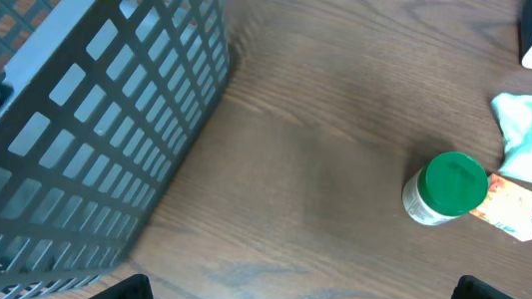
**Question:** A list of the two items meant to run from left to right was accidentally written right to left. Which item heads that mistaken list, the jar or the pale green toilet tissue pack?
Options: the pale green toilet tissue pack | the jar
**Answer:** the pale green toilet tissue pack

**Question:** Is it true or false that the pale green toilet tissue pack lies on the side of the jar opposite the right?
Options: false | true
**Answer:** false

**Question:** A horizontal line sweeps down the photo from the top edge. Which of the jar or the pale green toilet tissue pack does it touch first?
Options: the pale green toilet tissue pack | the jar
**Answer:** the pale green toilet tissue pack

